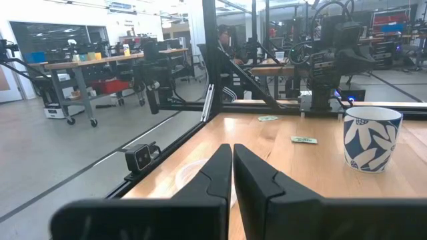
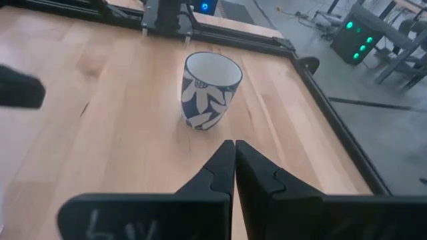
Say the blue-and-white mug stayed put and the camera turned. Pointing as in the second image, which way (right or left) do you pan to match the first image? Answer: left
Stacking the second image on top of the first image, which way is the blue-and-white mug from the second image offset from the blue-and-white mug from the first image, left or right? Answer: left
